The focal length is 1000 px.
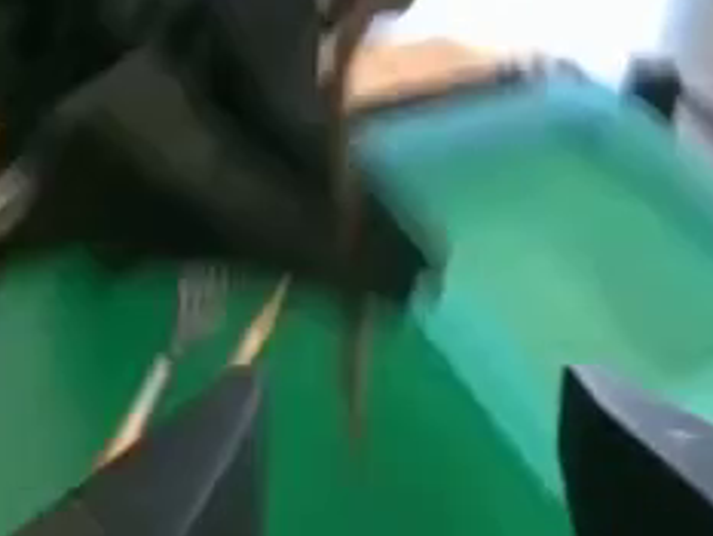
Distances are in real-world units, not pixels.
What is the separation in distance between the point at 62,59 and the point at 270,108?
4.8 centimetres

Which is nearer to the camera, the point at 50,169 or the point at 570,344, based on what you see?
the point at 50,169

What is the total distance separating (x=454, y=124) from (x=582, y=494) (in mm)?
554

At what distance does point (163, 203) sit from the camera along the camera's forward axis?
0.22 metres

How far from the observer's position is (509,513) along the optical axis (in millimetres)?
456

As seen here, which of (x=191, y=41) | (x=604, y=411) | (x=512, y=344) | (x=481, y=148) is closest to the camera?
(x=604, y=411)

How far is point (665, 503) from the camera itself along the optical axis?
8.3 cm

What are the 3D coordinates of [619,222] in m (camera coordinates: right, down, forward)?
(0.164, -0.029, 0.624)

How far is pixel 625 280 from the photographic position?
1.900ft

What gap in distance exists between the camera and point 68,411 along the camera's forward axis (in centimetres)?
50.2

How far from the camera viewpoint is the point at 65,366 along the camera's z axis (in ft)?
1.73

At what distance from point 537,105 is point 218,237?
0.48 m

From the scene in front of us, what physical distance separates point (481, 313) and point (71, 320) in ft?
0.75

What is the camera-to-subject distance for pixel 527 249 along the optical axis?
0.60m

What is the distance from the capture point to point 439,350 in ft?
1.76

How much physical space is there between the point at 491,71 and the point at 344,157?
0.56m

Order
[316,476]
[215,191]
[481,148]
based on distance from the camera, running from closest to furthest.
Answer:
[215,191]
[316,476]
[481,148]

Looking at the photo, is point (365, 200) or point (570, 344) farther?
point (570, 344)

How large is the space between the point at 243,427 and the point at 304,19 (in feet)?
0.52

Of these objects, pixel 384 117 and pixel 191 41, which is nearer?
pixel 191 41

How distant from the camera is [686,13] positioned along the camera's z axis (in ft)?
9.57

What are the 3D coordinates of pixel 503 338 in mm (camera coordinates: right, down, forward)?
(79, 38, 541)

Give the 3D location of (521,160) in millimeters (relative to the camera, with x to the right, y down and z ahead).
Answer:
(110, -72, 666)
